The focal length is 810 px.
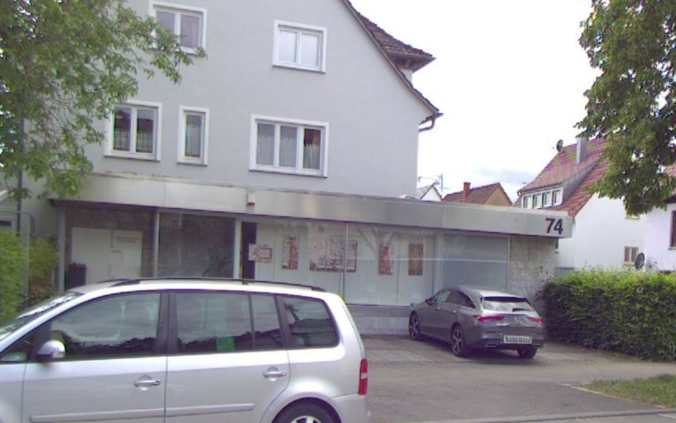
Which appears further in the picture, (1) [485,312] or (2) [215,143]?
(2) [215,143]

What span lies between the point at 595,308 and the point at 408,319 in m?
4.73

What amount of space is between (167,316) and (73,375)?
0.83 metres

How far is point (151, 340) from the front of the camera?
639 cm

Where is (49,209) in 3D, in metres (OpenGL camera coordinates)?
(-7.18, 0.02, -20.62)

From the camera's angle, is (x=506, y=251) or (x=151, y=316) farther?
(x=506, y=251)

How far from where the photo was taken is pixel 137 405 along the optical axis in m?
6.12

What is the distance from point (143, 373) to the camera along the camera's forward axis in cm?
621

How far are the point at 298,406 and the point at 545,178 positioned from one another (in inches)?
1895

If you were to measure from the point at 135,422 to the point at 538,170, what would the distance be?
5307cm

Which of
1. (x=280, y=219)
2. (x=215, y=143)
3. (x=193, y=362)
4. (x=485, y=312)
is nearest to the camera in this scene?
(x=193, y=362)

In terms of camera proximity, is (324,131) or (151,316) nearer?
(151,316)

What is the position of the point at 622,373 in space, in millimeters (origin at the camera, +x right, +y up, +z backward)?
(5256, -2865, -14486)

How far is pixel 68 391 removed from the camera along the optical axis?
594cm

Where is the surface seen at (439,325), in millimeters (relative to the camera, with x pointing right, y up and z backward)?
(2241, -2401, -17561)

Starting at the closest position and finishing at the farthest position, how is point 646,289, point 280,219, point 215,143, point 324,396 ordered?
point 324,396 < point 646,289 < point 280,219 < point 215,143

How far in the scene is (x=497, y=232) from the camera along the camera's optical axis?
2196 cm

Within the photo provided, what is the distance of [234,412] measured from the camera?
651 cm

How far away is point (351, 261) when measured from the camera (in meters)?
21.1

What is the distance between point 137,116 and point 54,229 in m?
5.13

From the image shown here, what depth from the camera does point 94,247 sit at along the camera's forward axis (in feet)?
68.2

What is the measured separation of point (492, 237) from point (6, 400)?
1751cm

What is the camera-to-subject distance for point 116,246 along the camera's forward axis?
20977mm
